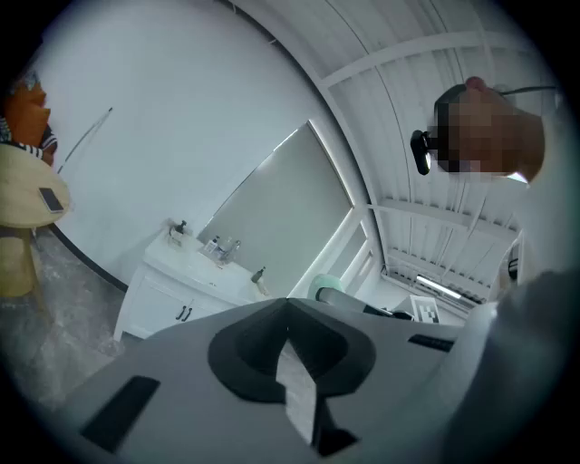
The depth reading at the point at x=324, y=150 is 5 feet.
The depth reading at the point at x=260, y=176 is 4 feet.
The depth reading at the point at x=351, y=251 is 8 feet.
